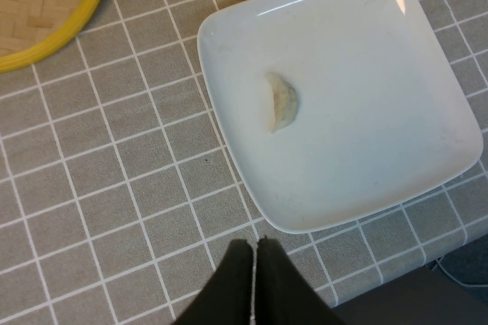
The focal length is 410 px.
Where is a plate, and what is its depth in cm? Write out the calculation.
Position in the image: (381, 139)
Endpoints: (225, 141), (442, 52)
Apparent span = sqrt((442 - 225)^2 + (141 - 52)^2) = 235 px
Real span: about 23.7 cm
Distance from the camera = focal length * real span / apparent span = 410 * 23.7 / 235 = 41.3 cm
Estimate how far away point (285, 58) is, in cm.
41.2
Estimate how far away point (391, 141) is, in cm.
40.5
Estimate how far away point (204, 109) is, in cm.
40.1
